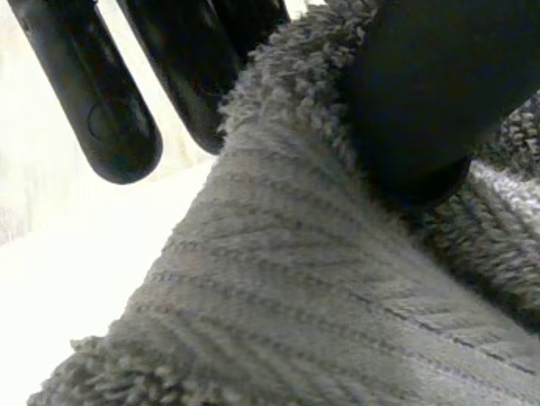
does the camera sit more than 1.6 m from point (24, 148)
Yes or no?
No
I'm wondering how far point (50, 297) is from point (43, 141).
Roughly 0.194 m in a straight line.
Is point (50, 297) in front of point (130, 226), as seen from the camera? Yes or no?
Yes
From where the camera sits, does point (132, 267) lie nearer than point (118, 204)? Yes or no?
Yes
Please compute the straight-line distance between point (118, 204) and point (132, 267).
They're about 0.169 m apart.
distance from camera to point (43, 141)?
Its depth is about 0.700 m.
